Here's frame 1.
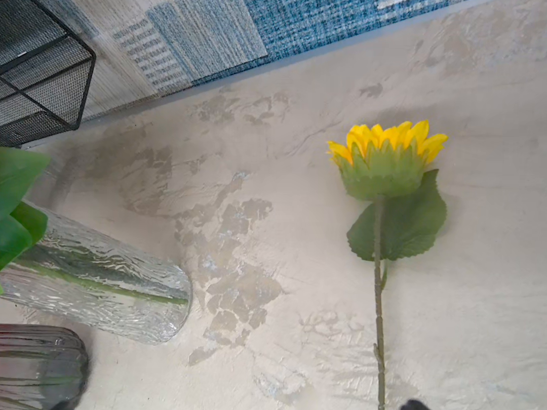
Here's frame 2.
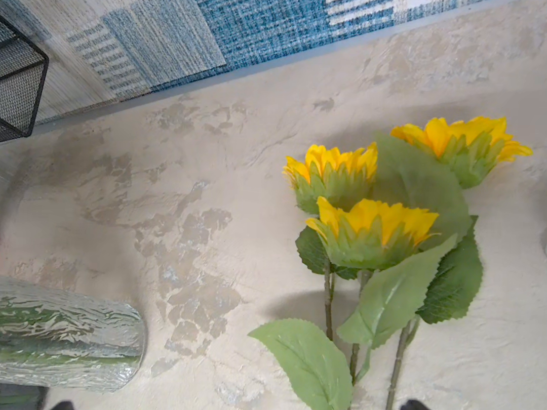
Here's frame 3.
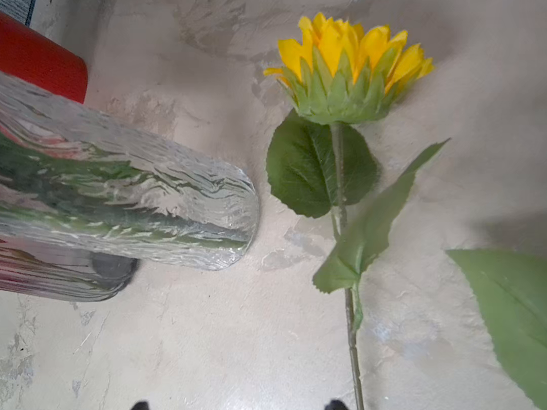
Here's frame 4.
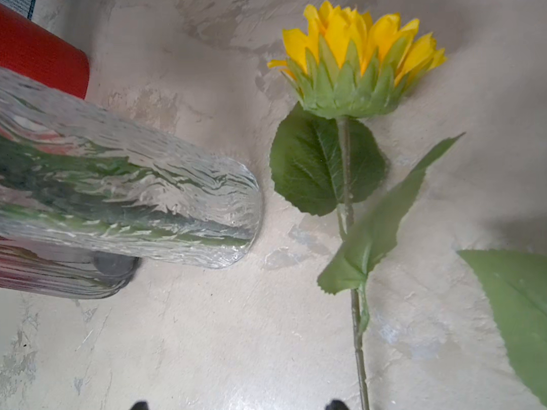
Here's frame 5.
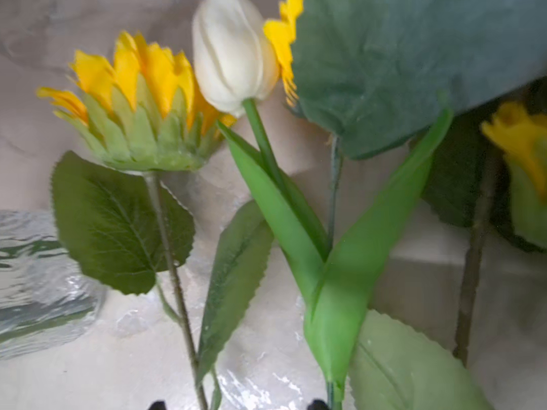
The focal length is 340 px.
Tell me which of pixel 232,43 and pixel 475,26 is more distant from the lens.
pixel 232,43
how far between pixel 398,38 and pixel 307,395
approximately 0.147 metres
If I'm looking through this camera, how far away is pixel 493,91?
approximately 0.103 metres
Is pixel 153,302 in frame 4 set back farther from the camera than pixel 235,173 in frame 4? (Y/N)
Y
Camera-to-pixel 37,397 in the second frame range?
approximately 0.337 metres
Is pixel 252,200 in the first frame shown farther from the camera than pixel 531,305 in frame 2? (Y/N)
Y
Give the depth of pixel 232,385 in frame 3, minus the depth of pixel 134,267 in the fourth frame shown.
-0.074 metres
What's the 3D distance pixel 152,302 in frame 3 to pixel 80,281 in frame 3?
approximately 0.067 metres
